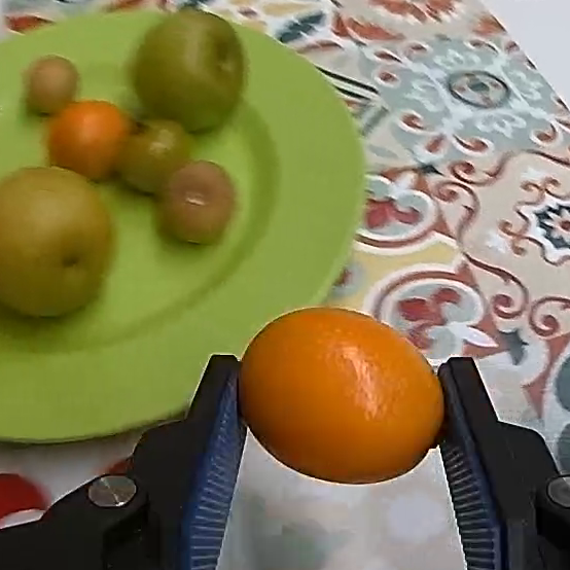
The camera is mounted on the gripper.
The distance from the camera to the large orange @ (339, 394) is 102 millimetres.
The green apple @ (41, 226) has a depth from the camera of 177 millimetres.
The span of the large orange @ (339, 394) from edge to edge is 37 millimetres.
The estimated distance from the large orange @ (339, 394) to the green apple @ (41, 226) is 121 millimetres.
